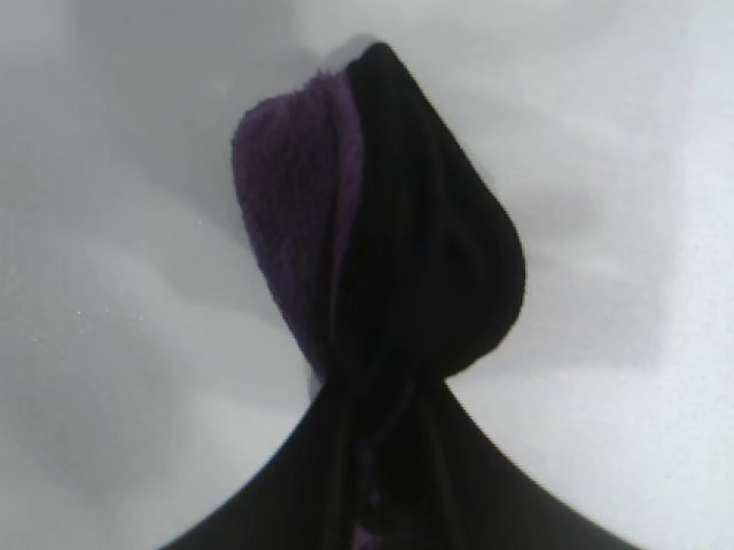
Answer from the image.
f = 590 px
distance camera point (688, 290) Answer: Looks like 14.5 cm.
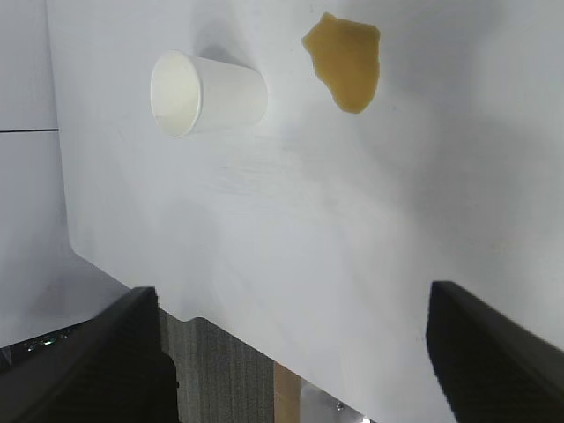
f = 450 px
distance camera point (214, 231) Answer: Looks like 47.3 cm.
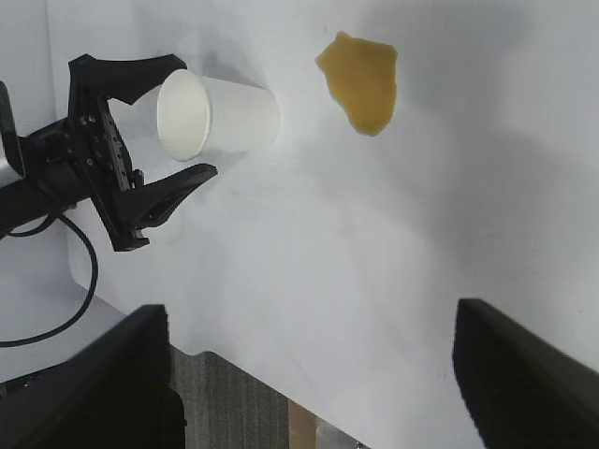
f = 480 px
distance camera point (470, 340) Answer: Looks like 11.1 cm.
